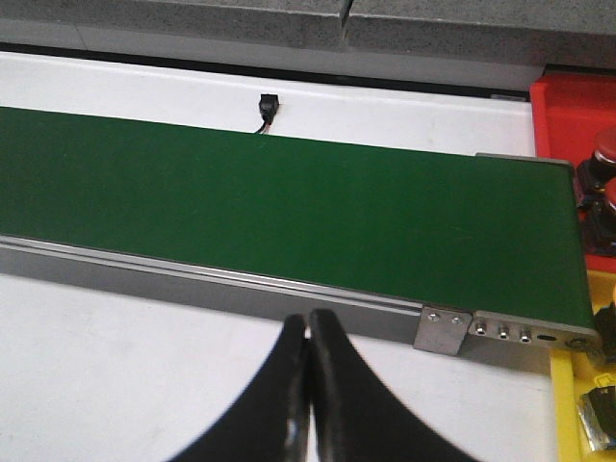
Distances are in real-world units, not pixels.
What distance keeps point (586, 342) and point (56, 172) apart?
0.439m

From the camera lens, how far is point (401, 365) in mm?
370

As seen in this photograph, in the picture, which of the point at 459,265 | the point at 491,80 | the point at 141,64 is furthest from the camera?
the point at 141,64

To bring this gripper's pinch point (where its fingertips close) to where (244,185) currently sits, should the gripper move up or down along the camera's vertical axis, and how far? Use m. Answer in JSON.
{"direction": "up", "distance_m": 0.061}

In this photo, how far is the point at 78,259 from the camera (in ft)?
1.268

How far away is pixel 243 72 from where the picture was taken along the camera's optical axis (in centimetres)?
61.7

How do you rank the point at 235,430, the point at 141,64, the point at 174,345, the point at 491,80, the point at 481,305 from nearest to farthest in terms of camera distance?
the point at 235,430 → the point at 481,305 → the point at 174,345 → the point at 491,80 → the point at 141,64

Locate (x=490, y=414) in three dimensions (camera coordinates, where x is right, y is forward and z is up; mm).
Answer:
(133, 343, -139)

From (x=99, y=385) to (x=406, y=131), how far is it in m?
0.391

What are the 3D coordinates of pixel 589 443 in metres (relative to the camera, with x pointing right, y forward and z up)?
(0.189, 0.316, -0.148)

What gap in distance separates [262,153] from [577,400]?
30.8cm

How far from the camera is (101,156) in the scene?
43.7 cm

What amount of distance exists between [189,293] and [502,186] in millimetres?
269

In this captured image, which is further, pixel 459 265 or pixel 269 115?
pixel 269 115

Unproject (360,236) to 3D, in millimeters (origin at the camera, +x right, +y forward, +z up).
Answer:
(42, 363, -13)

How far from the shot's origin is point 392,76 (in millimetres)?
569

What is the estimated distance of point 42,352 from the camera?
397mm

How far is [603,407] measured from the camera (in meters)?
0.310

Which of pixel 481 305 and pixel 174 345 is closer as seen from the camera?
pixel 481 305

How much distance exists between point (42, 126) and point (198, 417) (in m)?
0.319

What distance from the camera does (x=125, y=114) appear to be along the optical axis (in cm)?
58.5

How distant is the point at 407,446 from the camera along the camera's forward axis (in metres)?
0.062

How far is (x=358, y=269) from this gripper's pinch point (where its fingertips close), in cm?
23.1

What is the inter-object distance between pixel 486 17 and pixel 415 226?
26.3 cm

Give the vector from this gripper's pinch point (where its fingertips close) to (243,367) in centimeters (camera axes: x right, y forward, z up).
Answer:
(-5.2, 26.1, -8.5)

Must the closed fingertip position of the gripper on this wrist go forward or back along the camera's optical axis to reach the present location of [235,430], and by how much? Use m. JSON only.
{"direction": "back", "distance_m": 0.049}

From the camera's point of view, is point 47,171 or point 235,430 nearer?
point 235,430
